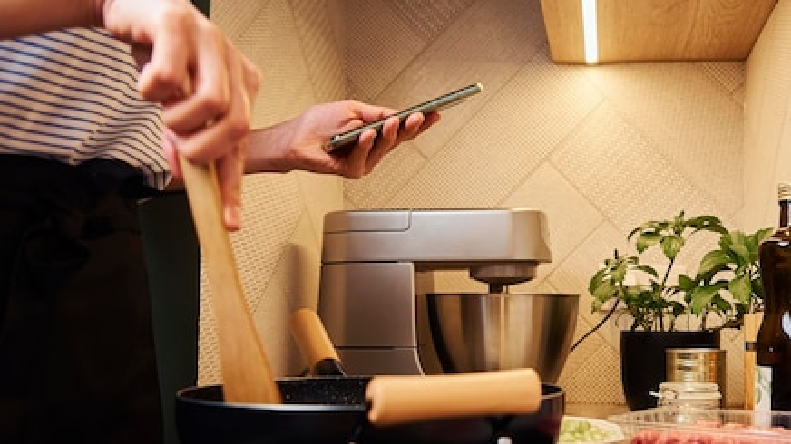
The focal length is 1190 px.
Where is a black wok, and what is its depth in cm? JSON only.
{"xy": [365, 443], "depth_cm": 79.2}
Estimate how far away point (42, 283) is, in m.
1.045
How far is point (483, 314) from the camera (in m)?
1.642
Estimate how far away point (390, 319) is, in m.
1.667
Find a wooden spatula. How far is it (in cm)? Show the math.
Position in the image: (227, 296)
Edge pixels: (189, 162), (254, 403)
Apparent size = sqrt((254 - 189)^2 + (403 - 162)^2) = 250 px
Actual size ≈ 18.4 cm
Distance from the camera = focal length * actual size / apparent size = 1190 * 18.4 / 250 = 87.6 cm
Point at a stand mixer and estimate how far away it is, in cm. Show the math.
Position in the image: (427, 319)
Edge pixels: (322, 278), (576, 308)
Apparent size = sqrt((576 - 322)^2 + (308 - 278)^2) = 256 px
Actual size ≈ 36.2 cm
Distance from the camera = focal length * actual size / apparent size = 1190 * 36.2 / 256 = 168.3 cm
